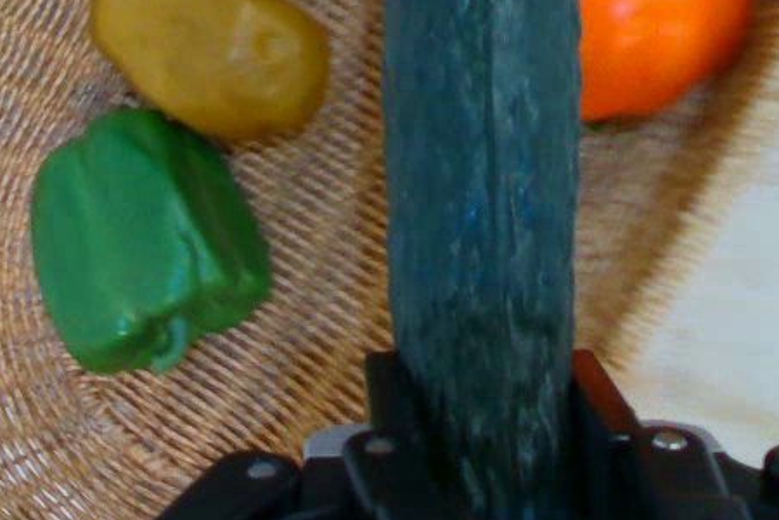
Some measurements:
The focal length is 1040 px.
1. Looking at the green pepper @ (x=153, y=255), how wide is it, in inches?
3.0 inches
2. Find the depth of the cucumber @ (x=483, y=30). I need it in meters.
0.153 meters
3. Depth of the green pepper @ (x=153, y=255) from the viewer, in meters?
0.332 meters
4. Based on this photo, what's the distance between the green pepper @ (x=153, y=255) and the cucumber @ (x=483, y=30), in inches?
7.7 inches
